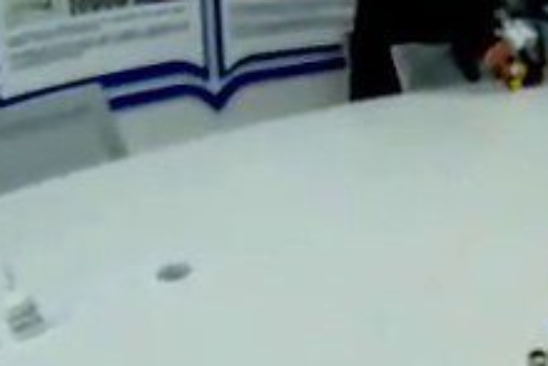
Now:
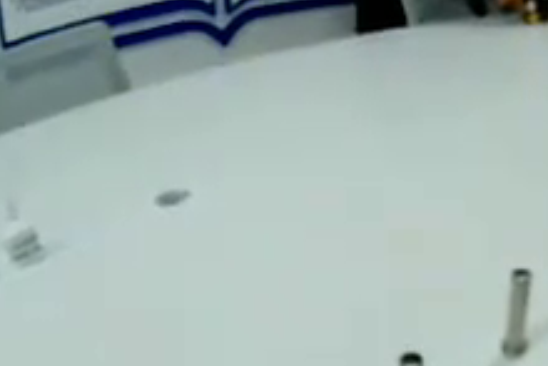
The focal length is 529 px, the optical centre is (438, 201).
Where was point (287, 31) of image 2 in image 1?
[281, 97]
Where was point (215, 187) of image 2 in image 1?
[216, 261]
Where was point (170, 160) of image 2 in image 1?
[170, 231]
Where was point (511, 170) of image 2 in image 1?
[515, 242]
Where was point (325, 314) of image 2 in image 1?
out of view
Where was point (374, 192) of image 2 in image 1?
[379, 268]
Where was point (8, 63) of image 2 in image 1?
[3, 121]
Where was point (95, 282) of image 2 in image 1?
[97, 358]
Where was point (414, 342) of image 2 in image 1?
out of view
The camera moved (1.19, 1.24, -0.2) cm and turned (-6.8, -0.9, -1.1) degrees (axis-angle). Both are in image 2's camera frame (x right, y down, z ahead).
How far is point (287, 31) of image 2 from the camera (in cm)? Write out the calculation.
Match in image 1: (281, 97)
Lens distortion: too large to triangulate
Depth by eye ≈ 240.7 cm
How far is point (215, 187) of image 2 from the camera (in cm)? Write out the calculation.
Match in image 1: (216, 261)
Lens distortion: too large to triangulate
Depth by eye ≈ 52.8 cm
